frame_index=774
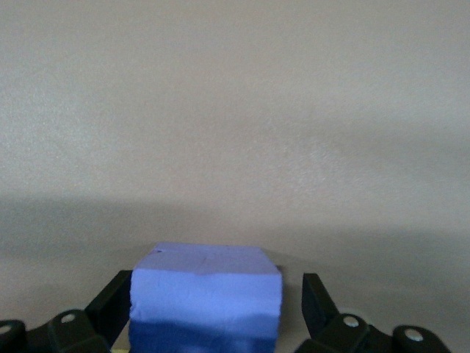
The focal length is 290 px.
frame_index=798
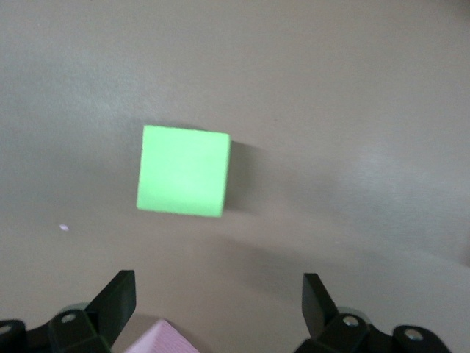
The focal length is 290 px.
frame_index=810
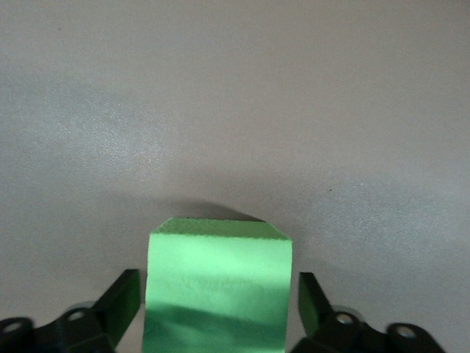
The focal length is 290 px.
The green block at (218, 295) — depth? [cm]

The depth is 12cm.

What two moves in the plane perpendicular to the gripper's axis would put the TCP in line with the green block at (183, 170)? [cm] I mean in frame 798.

Just 3cm to the left and 7cm up.

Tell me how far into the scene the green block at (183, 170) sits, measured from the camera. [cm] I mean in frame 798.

The depth is 20cm.

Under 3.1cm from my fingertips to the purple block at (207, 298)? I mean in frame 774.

No.

